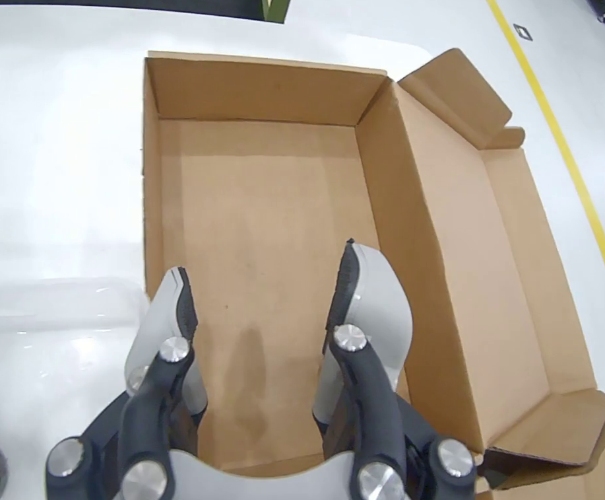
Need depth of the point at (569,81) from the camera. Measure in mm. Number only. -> 1808
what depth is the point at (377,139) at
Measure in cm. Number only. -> 32
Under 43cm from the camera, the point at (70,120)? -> Yep
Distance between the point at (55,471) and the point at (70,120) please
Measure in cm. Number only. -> 32
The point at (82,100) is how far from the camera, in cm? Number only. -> 28
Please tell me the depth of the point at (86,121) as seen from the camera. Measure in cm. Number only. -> 28
